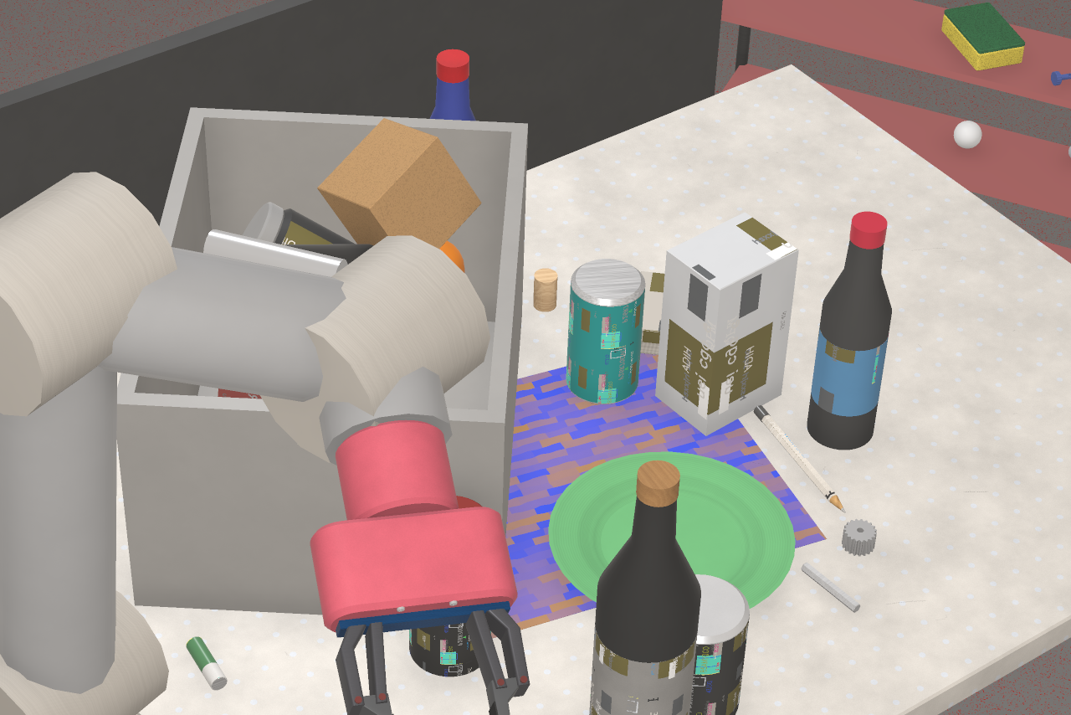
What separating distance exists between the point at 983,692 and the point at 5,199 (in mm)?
1546

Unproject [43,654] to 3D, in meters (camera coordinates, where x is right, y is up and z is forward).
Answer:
(-0.341, -0.206, 1.730)

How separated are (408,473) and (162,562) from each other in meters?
0.50

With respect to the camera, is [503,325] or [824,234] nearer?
[503,325]

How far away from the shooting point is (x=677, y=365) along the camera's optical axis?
2.22 meters

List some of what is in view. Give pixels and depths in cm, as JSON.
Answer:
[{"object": "can", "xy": [605, 331], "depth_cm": 219.8}]

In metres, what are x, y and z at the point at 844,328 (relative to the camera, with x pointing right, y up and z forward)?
(0.264, 0.025, 2.135)

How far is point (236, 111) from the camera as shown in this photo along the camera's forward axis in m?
2.21

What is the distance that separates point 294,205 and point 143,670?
0.59 meters

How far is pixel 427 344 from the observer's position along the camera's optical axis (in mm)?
1623

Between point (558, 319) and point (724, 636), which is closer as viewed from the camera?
point (724, 636)

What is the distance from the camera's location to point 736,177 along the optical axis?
253.3 centimetres

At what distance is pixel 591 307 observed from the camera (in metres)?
2.19

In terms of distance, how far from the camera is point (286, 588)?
79.94 inches

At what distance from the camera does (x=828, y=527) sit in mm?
2145

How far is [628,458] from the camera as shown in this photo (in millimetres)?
2183

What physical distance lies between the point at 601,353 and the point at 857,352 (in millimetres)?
229

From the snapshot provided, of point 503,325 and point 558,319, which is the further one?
point 558,319
